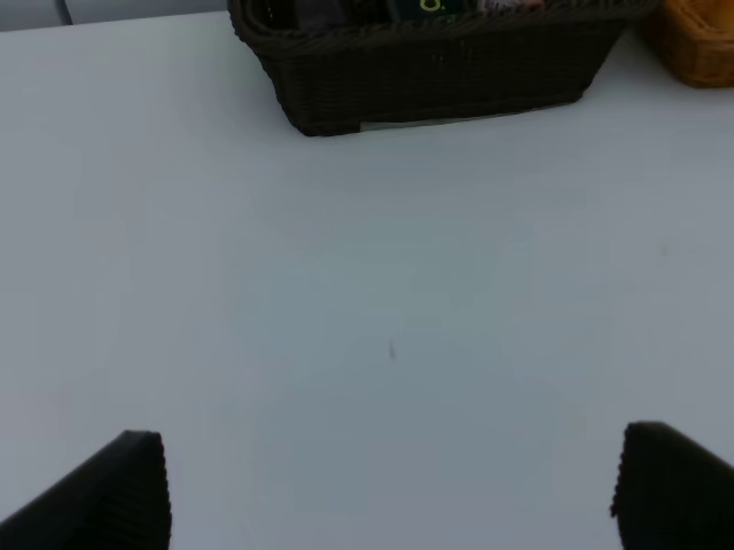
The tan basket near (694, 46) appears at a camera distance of 54.1 cm.
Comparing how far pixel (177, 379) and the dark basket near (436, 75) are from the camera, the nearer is pixel (177, 379).
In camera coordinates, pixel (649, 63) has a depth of 60.7 cm.
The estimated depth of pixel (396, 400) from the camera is 41.1 cm.
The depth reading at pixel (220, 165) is 53.6 cm.
